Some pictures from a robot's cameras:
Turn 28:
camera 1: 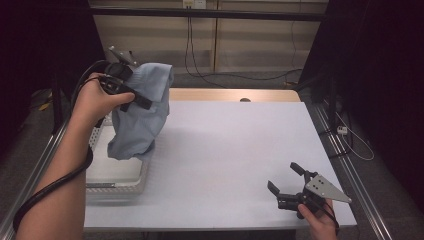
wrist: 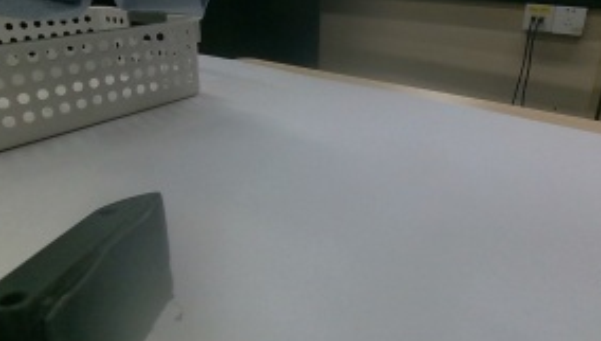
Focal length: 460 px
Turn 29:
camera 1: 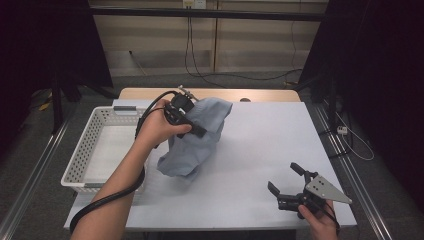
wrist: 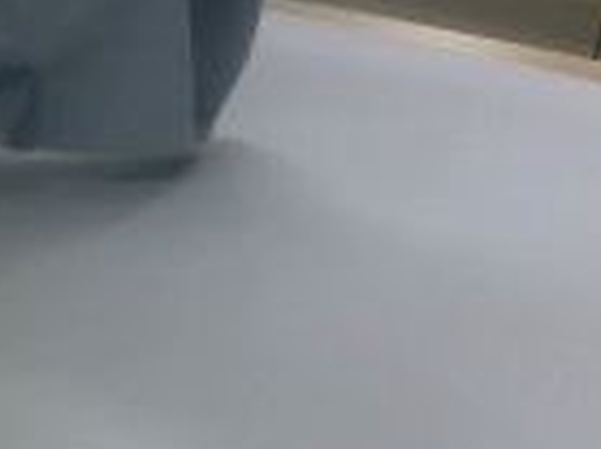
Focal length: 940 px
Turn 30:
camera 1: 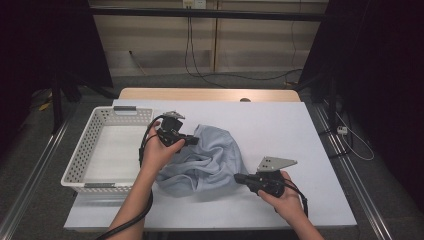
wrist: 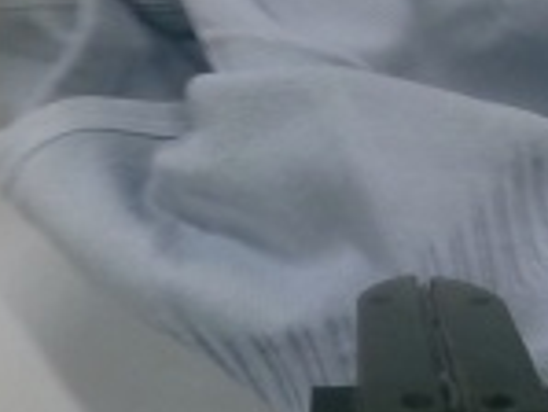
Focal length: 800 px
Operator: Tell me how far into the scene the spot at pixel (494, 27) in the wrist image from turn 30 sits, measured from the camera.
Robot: 18.0 centimetres.
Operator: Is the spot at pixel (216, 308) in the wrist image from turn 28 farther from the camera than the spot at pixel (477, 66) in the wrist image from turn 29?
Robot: No.
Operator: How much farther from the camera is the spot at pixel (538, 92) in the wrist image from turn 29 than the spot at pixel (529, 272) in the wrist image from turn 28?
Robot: 22.0 centimetres.
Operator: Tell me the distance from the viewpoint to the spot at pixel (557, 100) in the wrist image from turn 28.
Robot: 135.5 centimetres.
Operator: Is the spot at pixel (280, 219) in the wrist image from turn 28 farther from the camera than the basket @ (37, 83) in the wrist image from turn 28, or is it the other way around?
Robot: The basket @ (37, 83) in the wrist image from turn 28.
